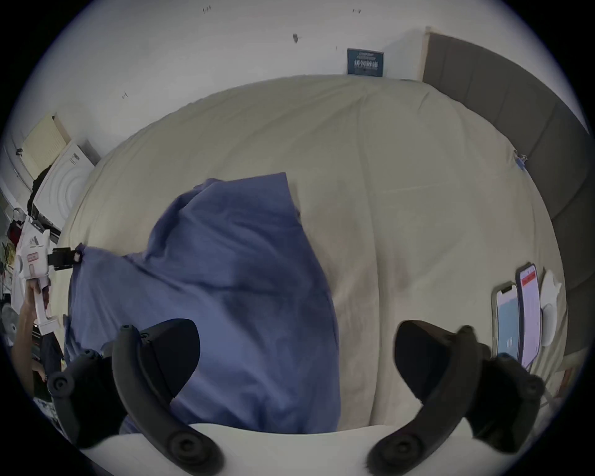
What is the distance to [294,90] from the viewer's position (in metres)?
0.384

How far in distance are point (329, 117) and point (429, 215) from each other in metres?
0.240

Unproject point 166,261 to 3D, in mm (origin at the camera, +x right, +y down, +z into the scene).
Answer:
(-193, 35, 212)

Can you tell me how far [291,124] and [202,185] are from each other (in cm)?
18.5

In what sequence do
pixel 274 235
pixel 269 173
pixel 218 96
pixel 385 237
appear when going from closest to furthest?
pixel 385 237 < pixel 274 235 < pixel 269 173 < pixel 218 96

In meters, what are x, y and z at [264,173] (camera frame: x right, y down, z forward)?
(-0.044, -0.085, 0.218)

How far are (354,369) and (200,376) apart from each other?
168 mm

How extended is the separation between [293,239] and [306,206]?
0.131ft

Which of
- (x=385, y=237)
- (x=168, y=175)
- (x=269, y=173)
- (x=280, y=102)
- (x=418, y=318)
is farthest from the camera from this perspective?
(x=280, y=102)

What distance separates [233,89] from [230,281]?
752mm

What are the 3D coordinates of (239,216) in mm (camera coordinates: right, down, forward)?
(-76, -29, 220)

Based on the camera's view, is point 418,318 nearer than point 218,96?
Yes

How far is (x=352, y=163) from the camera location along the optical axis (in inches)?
8.23

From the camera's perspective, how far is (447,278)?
13.5 cm

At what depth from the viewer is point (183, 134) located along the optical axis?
1.134 feet

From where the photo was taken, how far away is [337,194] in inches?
7.50

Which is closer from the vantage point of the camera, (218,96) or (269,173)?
(269,173)

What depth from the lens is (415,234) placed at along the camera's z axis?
160 mm

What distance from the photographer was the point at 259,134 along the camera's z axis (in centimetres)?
27.0

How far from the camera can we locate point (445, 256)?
145 mm

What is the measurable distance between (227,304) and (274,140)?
243 millimetres

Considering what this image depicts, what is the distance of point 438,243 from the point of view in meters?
0.151

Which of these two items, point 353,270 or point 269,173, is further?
point 269,173
